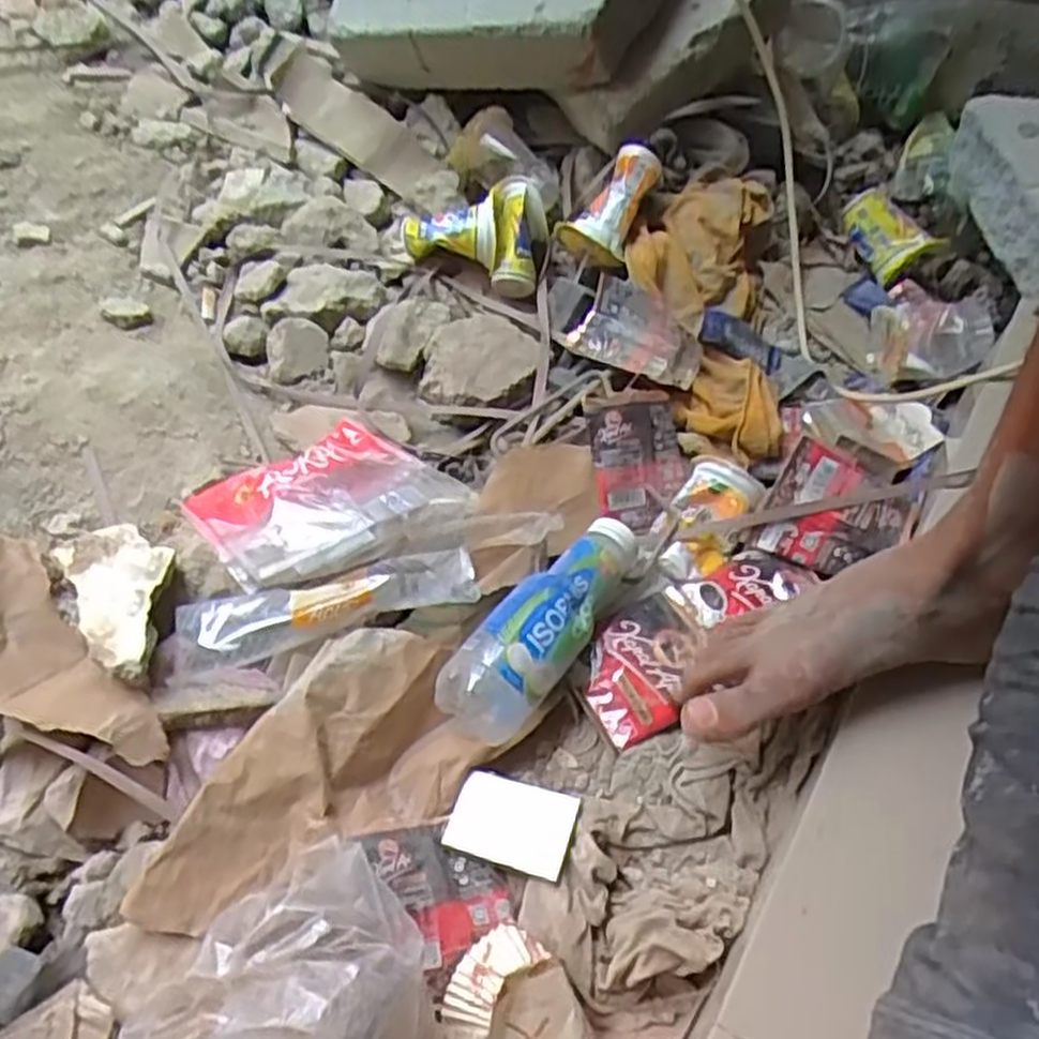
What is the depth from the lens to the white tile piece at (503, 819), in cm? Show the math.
Opposite edges: (453, 806), (570, 842)
True size across the line of sight ≈ 7.5 cm
Size in pixels = √((570 − 453)² + (842 − 806)²) = 122 px
Focal length ≈ 860 px
Distance from the camera = focal length × true size ÷ size in pixels = 860 × 7.5 ÷ 122 = 52.9 cm
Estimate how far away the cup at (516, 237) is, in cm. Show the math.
Opposite edges: (519, 176), (519, 299)
True size across the line of sight ≈ 11.0 cm
Size in pixels = 299 − 176 = 123 px
Distance from the camera = focal length × true size ÷ size in pixels = 860 × 11.0 ÷ 123 = 76.9 cm
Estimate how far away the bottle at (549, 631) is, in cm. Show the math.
Opposite edges: (624, 523), (459, 729)
True size across the line of sight ≈ 17.6 cm
Size in pixels = √((624 − 459)² + (729 − 523)²) = 264 px
Distance from the camera = focal length × true size ÷ size in pixels = 860 × 17.6 ÷ 264 = 57.3 cm
